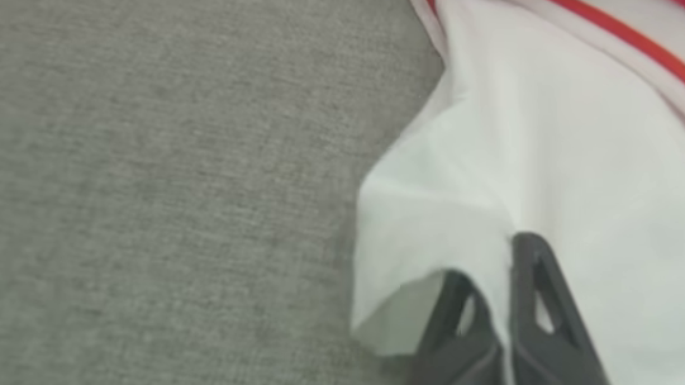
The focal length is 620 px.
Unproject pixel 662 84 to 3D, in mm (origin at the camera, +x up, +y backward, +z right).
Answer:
(24, -125, 69)

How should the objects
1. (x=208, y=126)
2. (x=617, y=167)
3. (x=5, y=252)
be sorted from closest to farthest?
(x=617, y=167) < (x=5, y=252) < (x=208, y=126)

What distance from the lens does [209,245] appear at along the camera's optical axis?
14.3cm

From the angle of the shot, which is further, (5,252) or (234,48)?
(234,48)

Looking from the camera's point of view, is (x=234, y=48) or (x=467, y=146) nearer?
(x=467, y=146)

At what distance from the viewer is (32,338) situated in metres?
0.132

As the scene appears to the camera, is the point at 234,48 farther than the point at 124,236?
Yes

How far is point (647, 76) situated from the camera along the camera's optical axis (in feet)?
0.419

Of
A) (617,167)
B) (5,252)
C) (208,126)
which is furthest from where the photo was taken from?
(208,126)

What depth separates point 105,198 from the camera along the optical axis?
0.498 feet

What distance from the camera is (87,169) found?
0.157m

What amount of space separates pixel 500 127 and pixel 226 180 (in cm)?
6.4

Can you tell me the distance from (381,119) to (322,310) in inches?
2.20

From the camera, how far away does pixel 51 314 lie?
0.135 metres

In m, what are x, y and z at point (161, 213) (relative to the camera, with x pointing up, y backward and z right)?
(-0.005, -0.149, -0.037)

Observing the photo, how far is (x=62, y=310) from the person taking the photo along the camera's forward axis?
0.135 meters

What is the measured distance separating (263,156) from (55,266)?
0.155 feet

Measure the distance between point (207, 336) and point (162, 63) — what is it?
0.263 ft

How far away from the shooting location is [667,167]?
115 millimetres

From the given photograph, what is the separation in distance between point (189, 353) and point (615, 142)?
0.308ft

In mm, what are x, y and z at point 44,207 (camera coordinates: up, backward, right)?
(-3, -151, -60)

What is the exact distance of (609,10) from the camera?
136 millimetres

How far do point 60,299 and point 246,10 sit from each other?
3.78 inches
